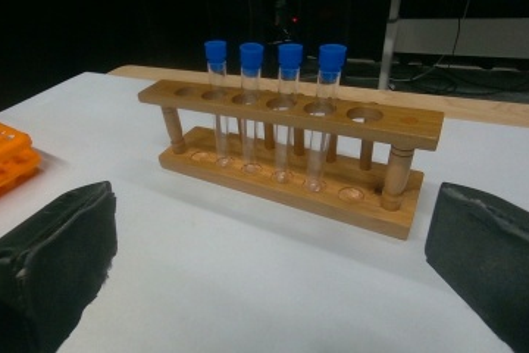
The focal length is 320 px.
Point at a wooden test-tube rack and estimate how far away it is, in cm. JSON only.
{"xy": [369, 194], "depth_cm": 25.0}
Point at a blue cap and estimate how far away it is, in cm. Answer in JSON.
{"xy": [252, 49], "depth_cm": 22.0}
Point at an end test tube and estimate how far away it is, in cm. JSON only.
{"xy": [332, 56], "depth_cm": 19.7}
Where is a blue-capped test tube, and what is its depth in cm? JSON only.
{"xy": [291, 50], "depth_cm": 21.0}
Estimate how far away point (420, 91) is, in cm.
168.8
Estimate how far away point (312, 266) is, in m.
0.222
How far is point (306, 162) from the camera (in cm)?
29.4
